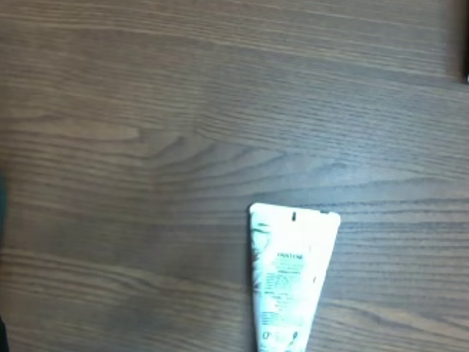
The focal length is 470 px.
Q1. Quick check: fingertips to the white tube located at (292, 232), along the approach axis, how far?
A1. 0.259 meters.

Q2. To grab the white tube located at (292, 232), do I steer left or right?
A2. Right.

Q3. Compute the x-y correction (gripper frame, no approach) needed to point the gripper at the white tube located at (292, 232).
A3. 0.042 meters right, 0.147 meters down.

